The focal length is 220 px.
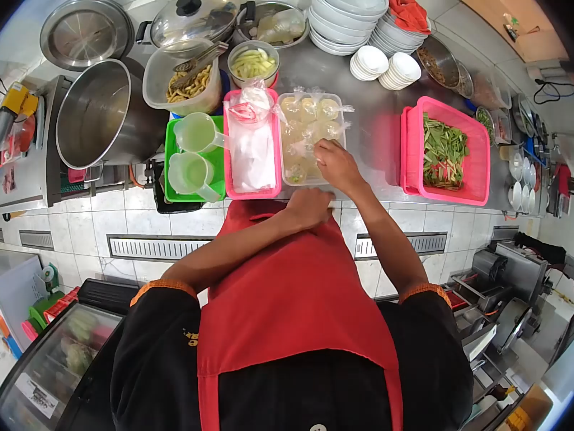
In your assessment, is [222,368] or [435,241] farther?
[435,241]

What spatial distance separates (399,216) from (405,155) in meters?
1.172

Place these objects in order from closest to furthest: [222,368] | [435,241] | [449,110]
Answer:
[222,368], [449,110], [435,241]

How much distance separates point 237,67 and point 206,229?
1233mm

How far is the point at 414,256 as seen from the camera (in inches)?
15.23

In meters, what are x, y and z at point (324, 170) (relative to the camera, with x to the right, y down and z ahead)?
(0.082, -0.098, 0.468)

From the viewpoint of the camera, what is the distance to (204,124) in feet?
1.704

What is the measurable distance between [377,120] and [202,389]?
741mm

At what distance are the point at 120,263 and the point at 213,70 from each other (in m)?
1.879

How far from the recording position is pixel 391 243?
0.391m

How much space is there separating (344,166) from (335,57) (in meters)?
0.426

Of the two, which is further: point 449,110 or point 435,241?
point 435,241

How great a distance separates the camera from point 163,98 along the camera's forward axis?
0.434 m

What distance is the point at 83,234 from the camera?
140.2cm

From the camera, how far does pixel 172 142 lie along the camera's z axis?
52.4 cm

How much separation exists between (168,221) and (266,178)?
3.898ft

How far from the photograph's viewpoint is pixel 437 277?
1.812m

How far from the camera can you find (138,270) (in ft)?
4.900

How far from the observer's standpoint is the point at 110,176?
112.6 cm

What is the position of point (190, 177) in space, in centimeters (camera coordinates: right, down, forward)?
(-26.6, -10.6, 56.1)

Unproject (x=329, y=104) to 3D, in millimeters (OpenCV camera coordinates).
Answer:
(110, -287, 514)

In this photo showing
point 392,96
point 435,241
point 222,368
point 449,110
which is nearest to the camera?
point 222,368
